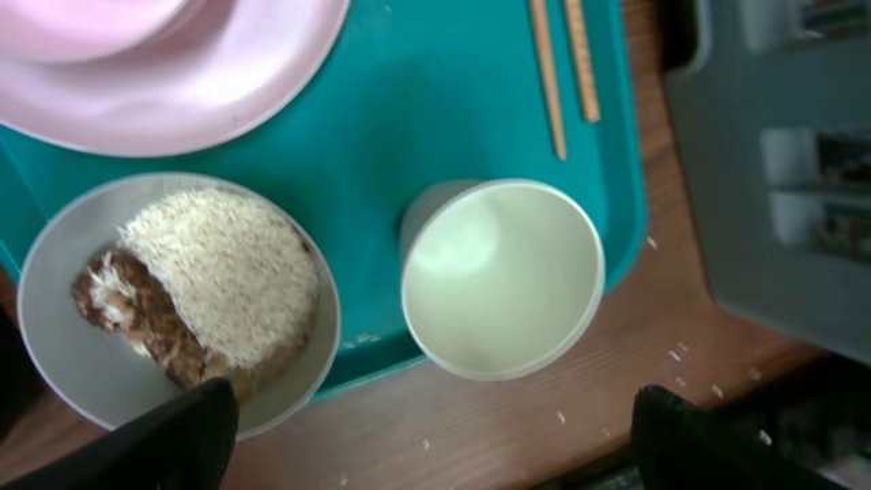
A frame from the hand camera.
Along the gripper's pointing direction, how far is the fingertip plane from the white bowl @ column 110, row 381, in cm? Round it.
7 centimetres
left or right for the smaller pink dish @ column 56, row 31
left
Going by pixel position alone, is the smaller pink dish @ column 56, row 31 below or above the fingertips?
above
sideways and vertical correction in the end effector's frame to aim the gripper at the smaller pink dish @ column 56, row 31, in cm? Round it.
16 centimetres left / 7 centimetres up
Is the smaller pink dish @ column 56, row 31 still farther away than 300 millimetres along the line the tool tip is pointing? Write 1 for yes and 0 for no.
0
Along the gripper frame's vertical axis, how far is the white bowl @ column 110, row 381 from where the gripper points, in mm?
61 millimetres down
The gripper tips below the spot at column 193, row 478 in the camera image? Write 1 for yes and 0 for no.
0
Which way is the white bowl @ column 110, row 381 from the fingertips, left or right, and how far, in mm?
138 millimetres left
